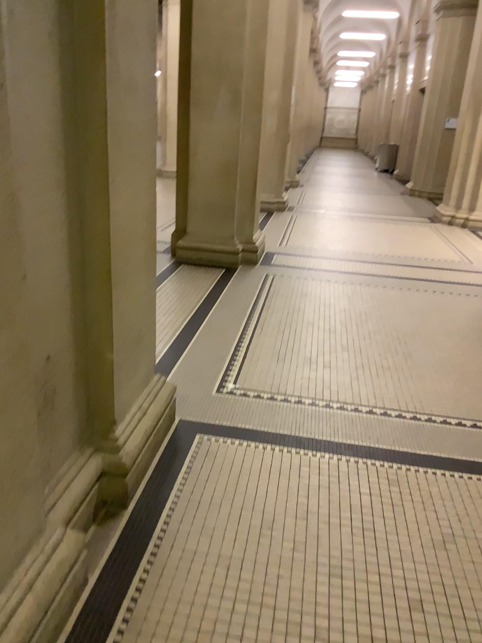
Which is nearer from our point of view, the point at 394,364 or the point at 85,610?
the point at 85,610

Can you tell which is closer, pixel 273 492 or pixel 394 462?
pixel 273 492

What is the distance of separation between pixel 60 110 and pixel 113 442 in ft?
4.13

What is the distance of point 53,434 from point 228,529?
773 millimetres

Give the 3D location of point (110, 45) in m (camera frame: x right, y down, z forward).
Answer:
(-0.42, -0.87, 1.72)

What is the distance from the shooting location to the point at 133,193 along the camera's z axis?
2.07 metres

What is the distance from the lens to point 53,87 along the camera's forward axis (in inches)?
60.6

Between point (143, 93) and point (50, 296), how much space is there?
866 mm

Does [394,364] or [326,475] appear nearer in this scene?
[326,475]

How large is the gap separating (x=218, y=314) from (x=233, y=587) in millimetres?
2666

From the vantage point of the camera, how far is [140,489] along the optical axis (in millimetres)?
2229

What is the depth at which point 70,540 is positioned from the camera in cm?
167

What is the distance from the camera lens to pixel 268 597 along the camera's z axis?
5.80 feet

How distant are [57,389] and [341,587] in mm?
1182

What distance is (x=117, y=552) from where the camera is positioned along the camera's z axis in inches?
74.9

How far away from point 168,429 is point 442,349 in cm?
226

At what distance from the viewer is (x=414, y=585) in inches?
73.2

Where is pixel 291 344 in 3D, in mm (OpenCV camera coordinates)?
(366, 212, 3814)

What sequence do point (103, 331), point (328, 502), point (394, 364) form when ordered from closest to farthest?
point (103, 331)
point (328, 502)
point (394, 364)

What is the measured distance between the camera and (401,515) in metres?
2.20

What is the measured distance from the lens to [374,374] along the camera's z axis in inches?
135

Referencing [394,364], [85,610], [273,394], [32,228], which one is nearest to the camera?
[32,228]

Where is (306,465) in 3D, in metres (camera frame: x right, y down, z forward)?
(0.31, 0.70, 2.48)
